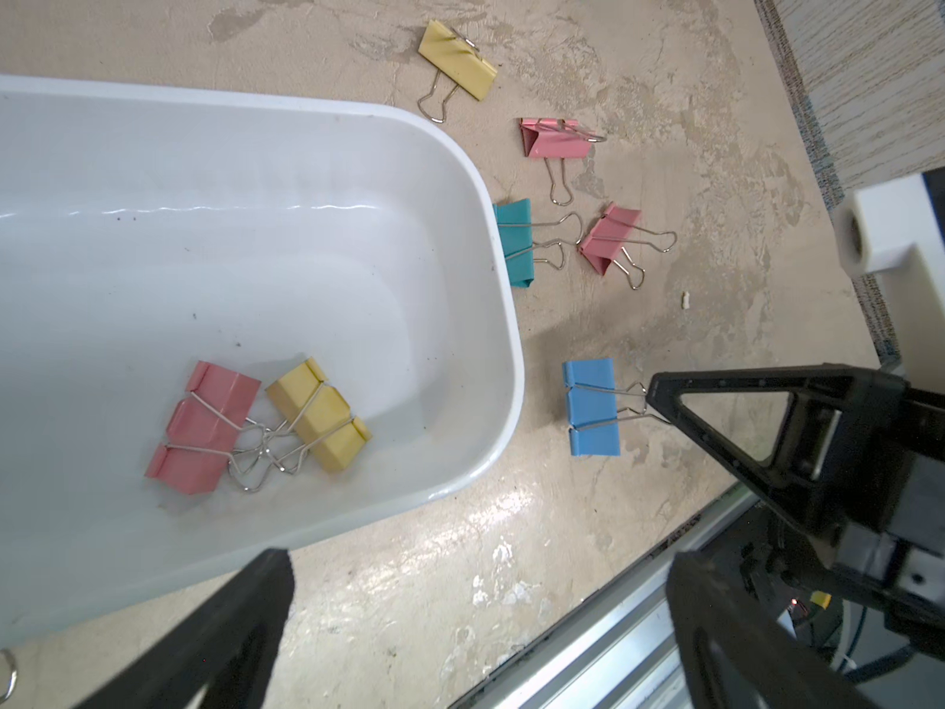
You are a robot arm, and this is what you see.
The lateral and vertical move bringing the gripper in line with the white storage box at pixel (489, 257) is 0.1 cm to the right and 3.7 cm up.
The straight-line distance between the gripper tips and the pink binder clip at pixel (207, 423) is 14.8 cm.
The approach depth from the fingertips to the white storage box at pixel (489, 257) is about 12.4 cm.
